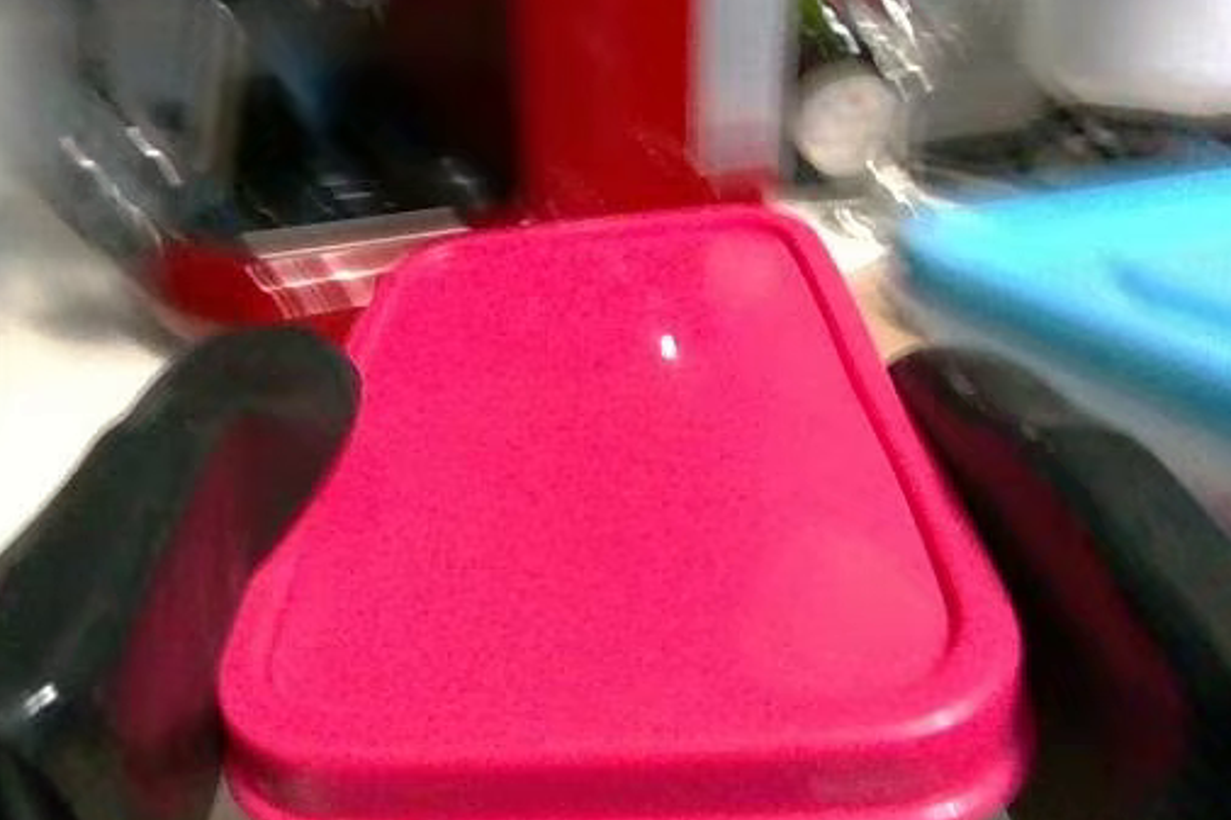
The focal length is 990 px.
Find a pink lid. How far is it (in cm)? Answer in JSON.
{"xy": [631, 490], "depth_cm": 9.1}
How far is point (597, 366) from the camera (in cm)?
11.1
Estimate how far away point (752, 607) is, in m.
0.076
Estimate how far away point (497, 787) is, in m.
0.067
